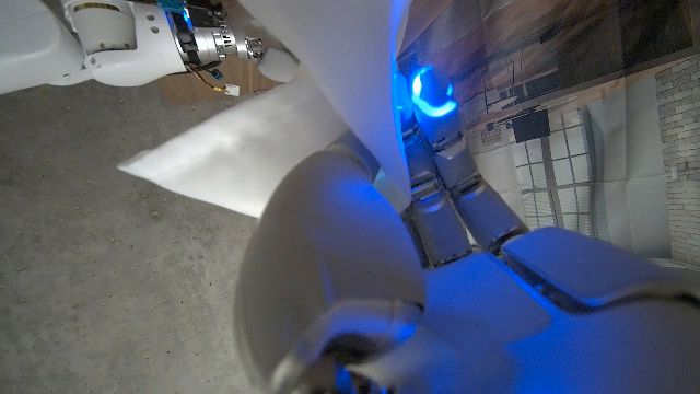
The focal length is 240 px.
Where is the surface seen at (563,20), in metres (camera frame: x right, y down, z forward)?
(0.415, -0.339, 0.473)

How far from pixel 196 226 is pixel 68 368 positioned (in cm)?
41.0

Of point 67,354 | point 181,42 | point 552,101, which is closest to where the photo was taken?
point 181,42

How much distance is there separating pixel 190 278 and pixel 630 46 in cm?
105.6

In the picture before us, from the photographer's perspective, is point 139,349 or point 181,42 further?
point 139,349

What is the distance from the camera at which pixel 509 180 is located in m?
0.66

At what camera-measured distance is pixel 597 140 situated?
0.49m

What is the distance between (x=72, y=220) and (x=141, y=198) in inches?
5.65

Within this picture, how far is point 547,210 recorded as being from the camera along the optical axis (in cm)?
60.8

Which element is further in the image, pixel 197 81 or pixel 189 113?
pixel 189 113

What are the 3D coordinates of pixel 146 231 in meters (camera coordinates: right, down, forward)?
(-0.546, 0.055, 0.645)

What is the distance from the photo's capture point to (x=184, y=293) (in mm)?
675

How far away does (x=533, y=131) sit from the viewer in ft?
1.91

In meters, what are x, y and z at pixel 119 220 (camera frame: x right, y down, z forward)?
(-0.597, 0.027, 0.625)

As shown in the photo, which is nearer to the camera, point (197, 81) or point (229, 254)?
point (197, 81)

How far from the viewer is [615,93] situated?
1.463 feet

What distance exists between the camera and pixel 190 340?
679 mm

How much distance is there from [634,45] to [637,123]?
11.8 cm

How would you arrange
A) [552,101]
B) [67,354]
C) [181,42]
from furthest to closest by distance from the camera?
[67,354] → [552,101] → [181,42]

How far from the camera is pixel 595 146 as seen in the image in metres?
0.49

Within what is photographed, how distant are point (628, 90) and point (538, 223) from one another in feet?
1.02

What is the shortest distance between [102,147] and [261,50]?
0.57 metres

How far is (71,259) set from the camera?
23.26 inches
